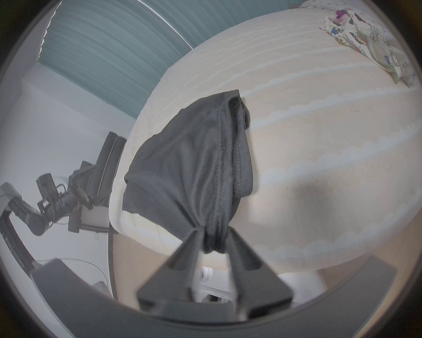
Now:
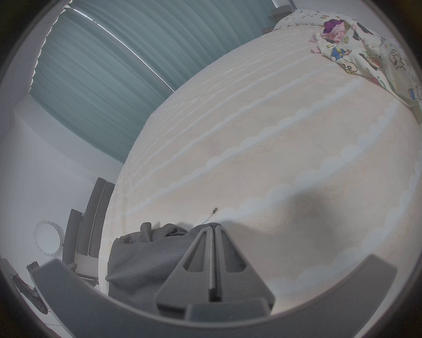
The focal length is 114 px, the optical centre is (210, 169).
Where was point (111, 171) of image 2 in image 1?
[123, 125]
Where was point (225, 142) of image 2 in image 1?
[244, 67]
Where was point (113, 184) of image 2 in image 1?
[124, 138]
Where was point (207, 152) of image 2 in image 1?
[231, 72]
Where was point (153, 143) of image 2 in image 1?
[179, 81]
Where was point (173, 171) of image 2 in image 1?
[204, 87]
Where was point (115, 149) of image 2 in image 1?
[128, 105]
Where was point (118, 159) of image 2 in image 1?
[130, 115]
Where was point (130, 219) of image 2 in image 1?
[158, 129]
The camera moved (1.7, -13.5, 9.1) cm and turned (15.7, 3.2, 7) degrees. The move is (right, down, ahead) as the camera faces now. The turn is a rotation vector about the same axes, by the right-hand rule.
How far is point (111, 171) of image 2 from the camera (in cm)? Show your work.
In image 1: (123, 125)
Lens distortion: too large to triangulate
Depth by eye ≈ 161.7 cm
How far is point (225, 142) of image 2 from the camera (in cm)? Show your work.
In image 1: (244, 67)
Lens distortion: too large to triangulate
Depth by eye ≈ 16.7 cm
